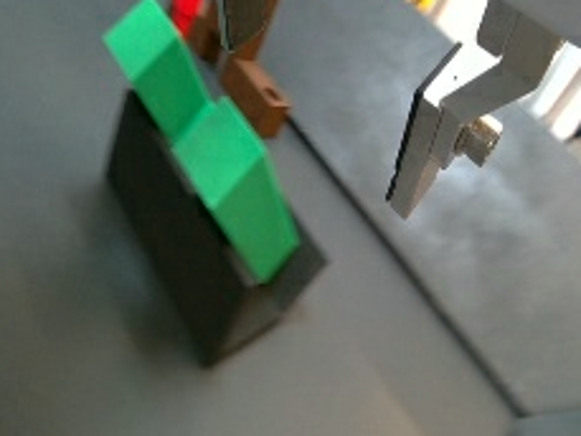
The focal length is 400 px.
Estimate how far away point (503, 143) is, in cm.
41.3
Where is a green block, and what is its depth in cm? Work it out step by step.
Position in the image: (145, 44)
Endpoints: (134, 84), (188, 51)
Size in pixels = √((188 − 134)² + (84 − 51)²) = 63 px
Actual size ≈ 3.0 cm
Depth = focal length × actual size ÷ size in pixels = 400 × 3.0 ÷ 63 = 19.0 cm
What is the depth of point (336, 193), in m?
0.409
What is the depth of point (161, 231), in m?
0.219
